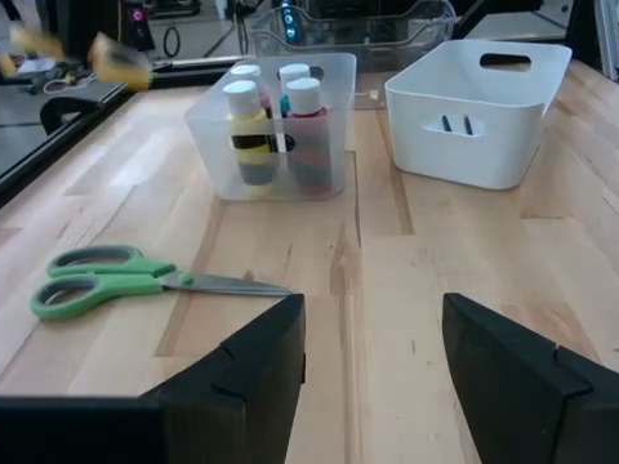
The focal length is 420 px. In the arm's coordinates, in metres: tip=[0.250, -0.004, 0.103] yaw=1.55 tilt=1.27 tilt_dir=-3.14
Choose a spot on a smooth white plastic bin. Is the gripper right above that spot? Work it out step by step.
Smooth white plastic bin: pixel (477, 115)
Where the gripper would land: below the image
Error right in the image ~ 0.098 m
Error up in the image ~ 0.250 m
Image right, in the arm's axes = (cos(yaw), sin(yaw)) = (cos(1.55), sin(1.55)) = (0.021, 1.000)
Image up, in the arm's axes = (-sin(yaw), cos(yaw)) = (-1.000, 0.021)
Move = error right * image right + error up * image up = 0.098 * (0.021, 1.000) + 0.250 * (-1.000, 0.021) = (-0.248, 0.103) m
New position = tip + move = (0.250, -0.004) + (-0.248, 0.103) = (0.002, 0.099) m
Length of the move = sqrt((-0.248)**2 + 0.103**2) = 0.269 m
Lined up (within 0.02 m)? 0.269 >= 0.02, so no
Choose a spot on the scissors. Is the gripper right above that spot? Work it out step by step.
Scissors: pixel (133, 279)
Where the gripper would land: below the image
Error right in the image ~ -0.169 m
Error up in the image ~ 0.148 m
Image right, in the arm's axes = (cos(yaw), sin(yaw)) = (cos(1.55), sin(1.55)) = (0.021, 1.000)
Image up, in the arm's axes = (-sin(yaw), cos(yaw)) = (-1.000, 0.021)
Move = error right * image right + error up * image up = -0.169 * (0.021, 1.000) + 0.148 * (-1.000, 0.021) = (-0.152, -0.166) m
New position = tip + move = (0.250, -0.004) + (-0.152, -0.166) = (0.098, -0.170) m
Length of the move = sqrt((-0.152)**2 + (-0.166)**2) = 0.225 m
Lined up (within 0.02 m)? 0.225 >= 0.02, so no
